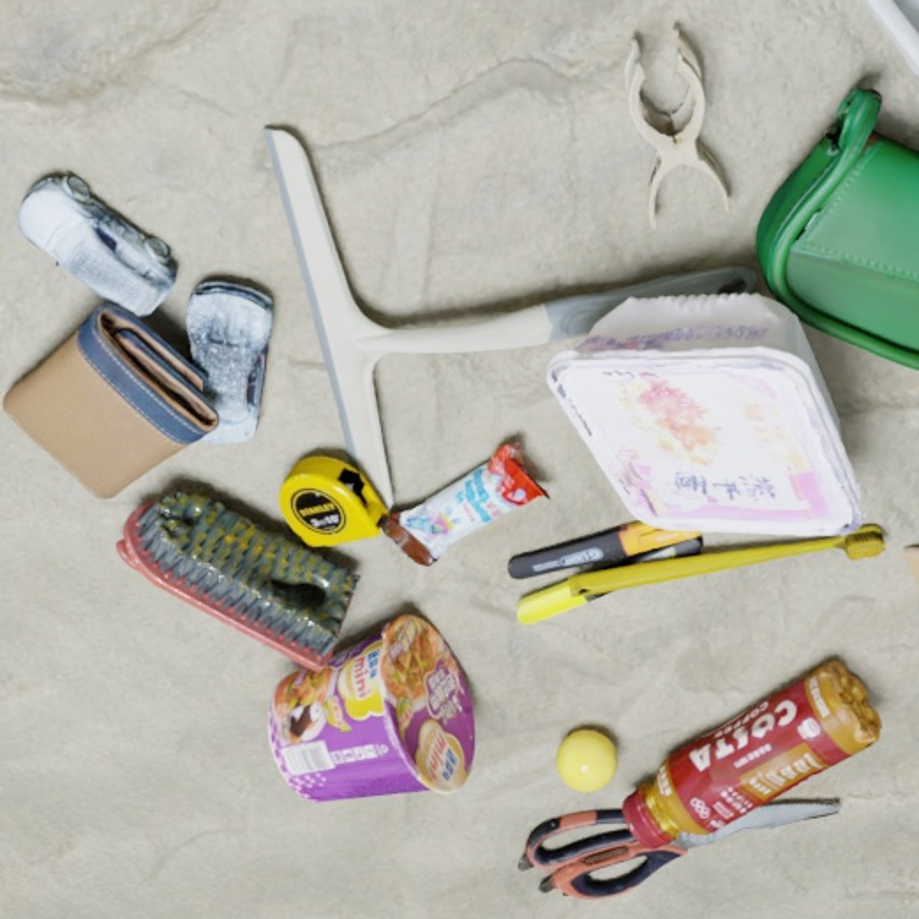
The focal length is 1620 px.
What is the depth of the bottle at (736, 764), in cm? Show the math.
Edge pixels: (630, 830), (868, 690)
Real size parallel to the image plane ≈ 17.8 cm
Apparent size = √((868 - 630)² + (830 - 690)²) = 276 px
Distance from the camera = focal length × real size / apparent size = 1620 × 17.8 / 276 = 104.5 cm
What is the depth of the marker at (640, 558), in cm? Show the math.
Edge pixels: (519, 613), (701, 540)
Real size parallel to the image plane ≈ 12.0 cm
Apparent size = √((701 - 519)² + (613 - 540)²) = 196 px
Distance from the camera = focal length × real size / apparent size = 1620 × 12.0 / 196 = 99.2 cm
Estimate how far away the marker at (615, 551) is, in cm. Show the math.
Edge pixels: (514, 578), (682, 531)
Real size parallel to the image plane ≈ 10.5 cm
Apparent size = √((682 - 514)² + (578 - 531)²) = 174 px
Distance from the camera = focal length × real size / apparent size = 1620 × 10.5 / 174 = 97.8 cm
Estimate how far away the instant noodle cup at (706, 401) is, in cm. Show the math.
Edge pixels: (564, 413), (835, 413)
Real size parallel to the image plane ≈ 14.3 cm
Apparent size = 835 - 564 = 271 px
Distance from the camera = focal length × real size / apparent size = 1620 × 14.3 / 271 = 85.5 cm
